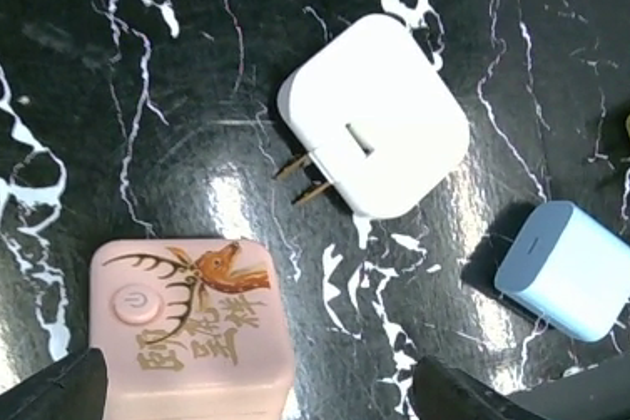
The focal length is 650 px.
[request] Tapping the white plug at pixel x=373, y=114 on its left side as the camera sees it: will that move the white plug at pixel x=373, y=114 away from the pink plug at pixel x=187, y=318? Return JSON.
[reply] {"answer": "yes"}
[request] If this photo were flipped top-to-bottom, would the pink plug at pixel x=187, y=318 be to the right or left of the white plug at pixel x=373, y=114? Return JSON.
[reply] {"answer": "left"}
